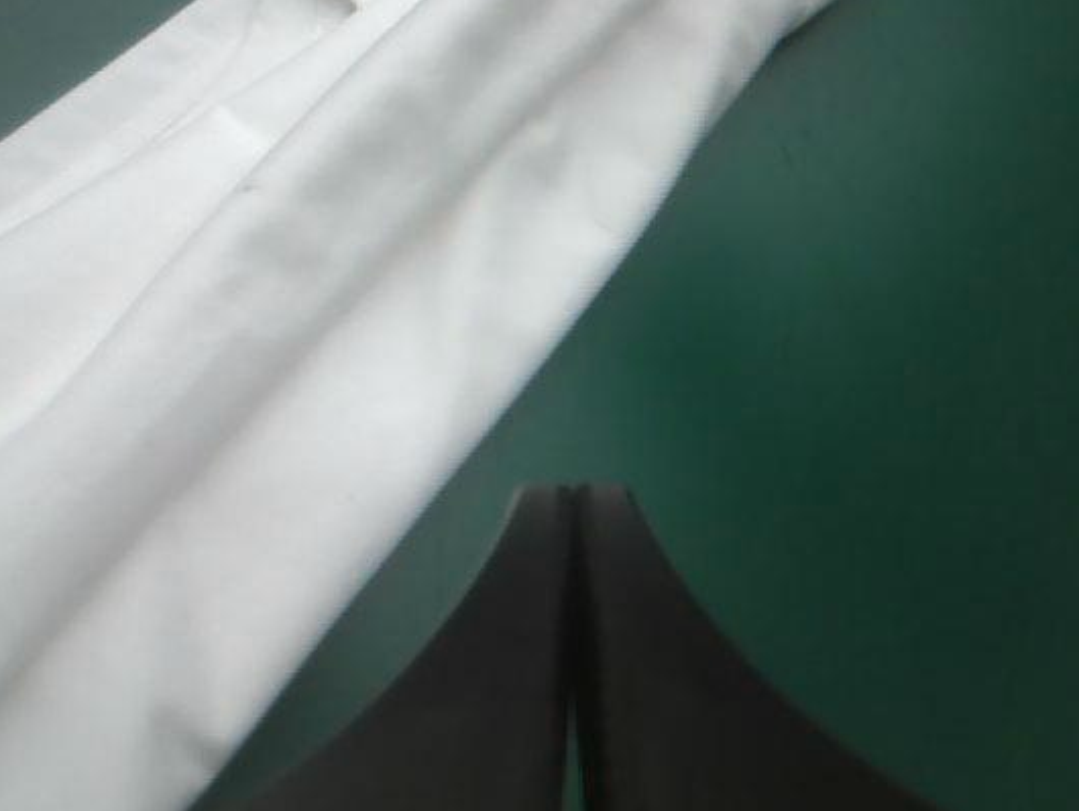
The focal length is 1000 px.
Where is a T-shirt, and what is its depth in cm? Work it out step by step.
Pixel: (334, 263)
Edge pixels: (66, 96), (481, 435)
Size in the image = √((481 − 66)² + (435 − 96)²) = 536 px
Actual size ≈ 14.1 cm
Depth = focal length × actual size / size in the image = 1000 × 14.1 / 536 = 26.3 cm
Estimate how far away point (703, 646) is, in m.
0.082
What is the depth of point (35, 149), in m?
0.258
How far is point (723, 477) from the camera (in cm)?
30.4
